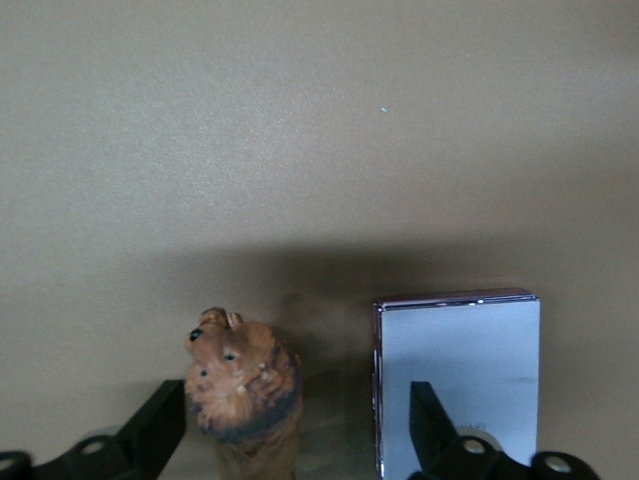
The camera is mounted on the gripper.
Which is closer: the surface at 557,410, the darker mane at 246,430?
the darker mane at 246,430
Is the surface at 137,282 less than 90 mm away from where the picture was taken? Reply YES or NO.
NO
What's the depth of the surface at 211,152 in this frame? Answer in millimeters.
164 mm
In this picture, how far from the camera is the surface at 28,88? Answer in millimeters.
155 mm
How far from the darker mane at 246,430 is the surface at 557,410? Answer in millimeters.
162 mm
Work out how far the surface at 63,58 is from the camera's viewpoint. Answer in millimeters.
156 mm
